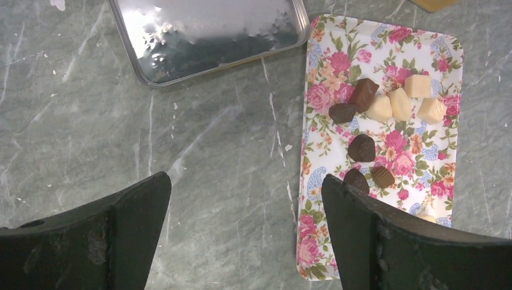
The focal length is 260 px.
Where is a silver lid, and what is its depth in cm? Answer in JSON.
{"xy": [189, 37], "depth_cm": 26.2}
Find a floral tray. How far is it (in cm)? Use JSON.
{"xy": [360, 48], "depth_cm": 30.6}
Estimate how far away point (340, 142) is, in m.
0.306
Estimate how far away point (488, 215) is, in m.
0.372
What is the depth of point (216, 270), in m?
0.283
